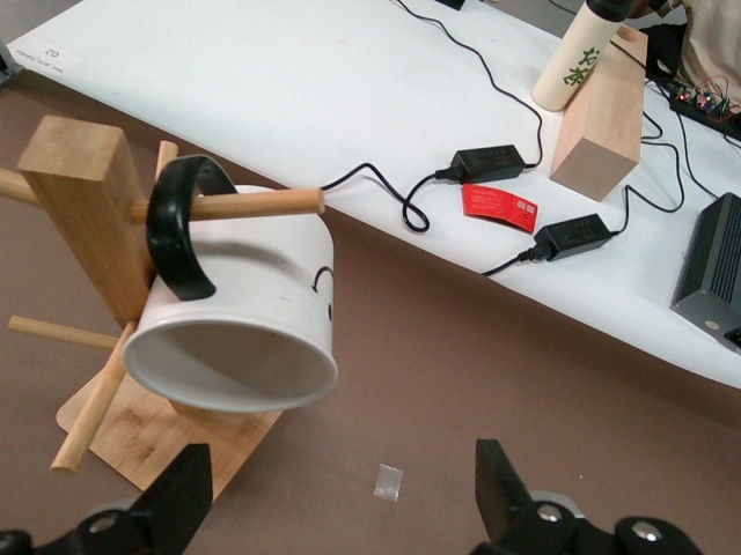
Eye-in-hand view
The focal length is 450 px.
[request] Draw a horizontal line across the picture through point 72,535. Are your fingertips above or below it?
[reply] In the picture, the fingertips are above point 72,535.
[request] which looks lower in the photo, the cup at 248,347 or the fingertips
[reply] In the photo, the fingertips appear lower than the cup at 248,347.
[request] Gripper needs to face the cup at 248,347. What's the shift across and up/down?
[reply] Aiming the tool tip at the cup at 248,347 without moving forward requires 5.9 cm to the left and 1.9 cm up.
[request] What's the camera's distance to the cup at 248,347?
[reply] The scene depth at the cup at 248,347 is 24.5 cm.
